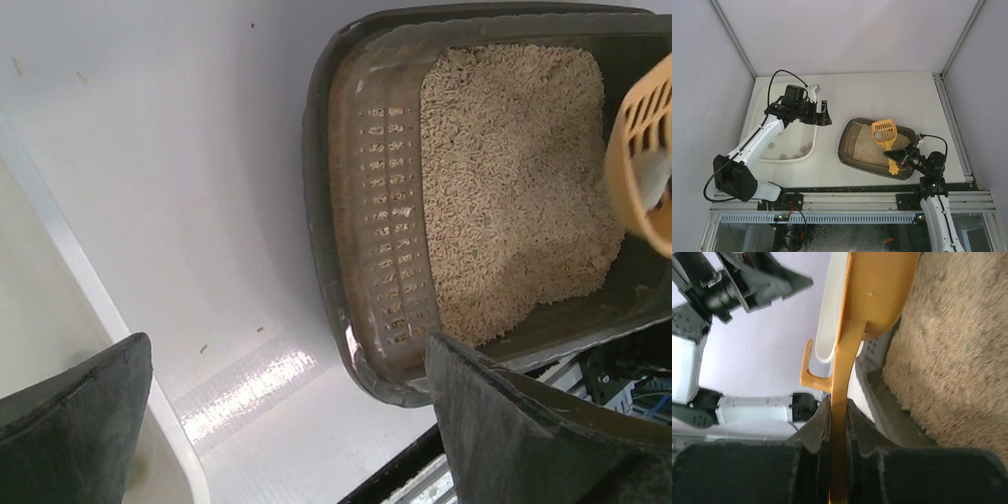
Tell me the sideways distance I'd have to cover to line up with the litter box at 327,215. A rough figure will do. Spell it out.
Two centimetres right.
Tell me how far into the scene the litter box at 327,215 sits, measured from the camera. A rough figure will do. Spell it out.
Twenty-seven centimetres.
